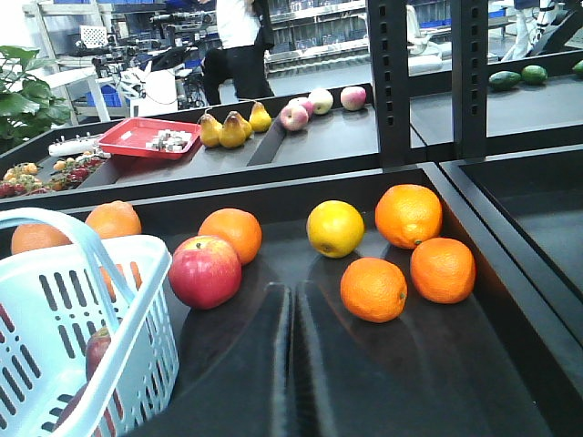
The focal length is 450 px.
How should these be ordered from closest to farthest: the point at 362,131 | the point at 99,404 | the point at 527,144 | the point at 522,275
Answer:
1. the point at 99,404
2. the point at 522,275
3. the point at 527,144
4. the point at 362,131

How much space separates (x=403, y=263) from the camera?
0.62 m

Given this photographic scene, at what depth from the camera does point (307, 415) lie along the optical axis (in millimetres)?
83

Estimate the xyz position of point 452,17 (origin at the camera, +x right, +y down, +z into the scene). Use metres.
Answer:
(0.258, -0.295, 0.712)

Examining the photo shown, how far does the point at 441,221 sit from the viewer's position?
634 mm

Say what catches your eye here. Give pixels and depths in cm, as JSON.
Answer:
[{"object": "basket", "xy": [56, 274], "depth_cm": 48.7}]

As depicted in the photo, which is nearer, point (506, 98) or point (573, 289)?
point (573, 289)

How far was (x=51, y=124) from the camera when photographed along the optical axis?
7.174 ft

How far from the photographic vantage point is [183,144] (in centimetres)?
130.6

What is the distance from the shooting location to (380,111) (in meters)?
0.76

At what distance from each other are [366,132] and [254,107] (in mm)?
372

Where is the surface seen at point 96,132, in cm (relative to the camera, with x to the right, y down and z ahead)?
(-65.1, -25.0, 155.3)

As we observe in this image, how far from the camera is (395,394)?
6.9 cm

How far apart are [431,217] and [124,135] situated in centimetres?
104.9

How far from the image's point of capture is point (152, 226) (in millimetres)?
830

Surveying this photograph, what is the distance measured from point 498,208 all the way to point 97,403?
573mm

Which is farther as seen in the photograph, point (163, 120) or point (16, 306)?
point (163, 120)

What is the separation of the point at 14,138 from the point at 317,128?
1.40 metres
